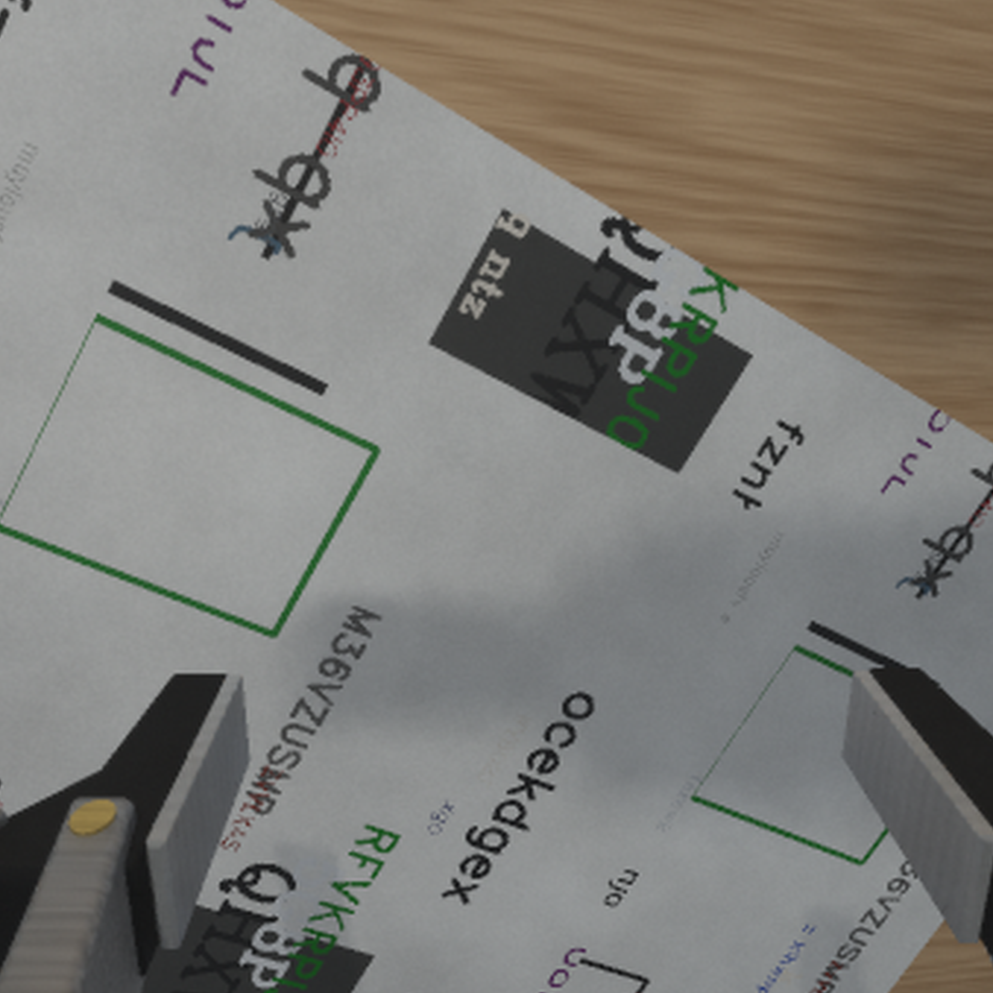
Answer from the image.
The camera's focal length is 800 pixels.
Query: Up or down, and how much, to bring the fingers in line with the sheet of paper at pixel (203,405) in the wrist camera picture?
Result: up: 0.039 meters
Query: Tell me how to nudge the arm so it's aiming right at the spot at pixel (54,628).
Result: left: 0.082 meters / up: 0.001 meters
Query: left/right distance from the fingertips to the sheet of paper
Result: left: 0.055 meters
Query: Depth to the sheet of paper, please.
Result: approximately 0.131 meters
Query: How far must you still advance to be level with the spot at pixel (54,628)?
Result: approximately 0.022 meters
